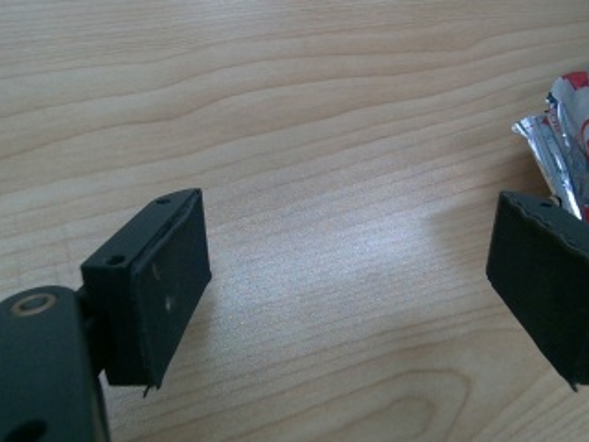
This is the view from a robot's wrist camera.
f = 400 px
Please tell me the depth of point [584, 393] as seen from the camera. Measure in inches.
Around 4.5in
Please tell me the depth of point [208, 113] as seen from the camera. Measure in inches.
Around 5.7in
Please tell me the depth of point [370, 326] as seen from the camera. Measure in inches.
Around 4.6in
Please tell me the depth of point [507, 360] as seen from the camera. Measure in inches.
Around 4.6in
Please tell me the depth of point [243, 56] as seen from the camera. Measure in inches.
Around 6.2in
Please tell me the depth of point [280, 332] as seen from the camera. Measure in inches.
Around 4.5in
